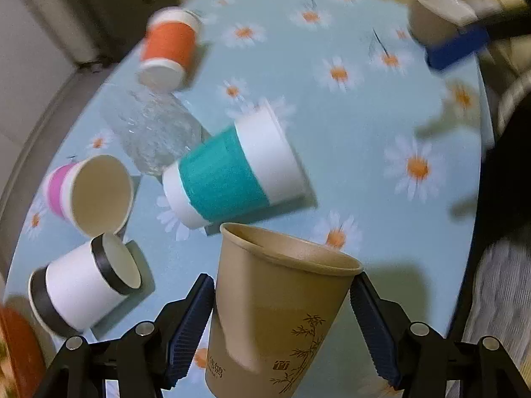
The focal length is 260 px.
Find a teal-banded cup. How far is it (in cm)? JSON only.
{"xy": [246, 168], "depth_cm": 15.9}
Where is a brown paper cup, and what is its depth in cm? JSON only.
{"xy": [281, 287], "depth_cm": 8.9}
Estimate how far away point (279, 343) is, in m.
0.094
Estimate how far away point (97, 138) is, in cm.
26.0
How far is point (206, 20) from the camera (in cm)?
31.4
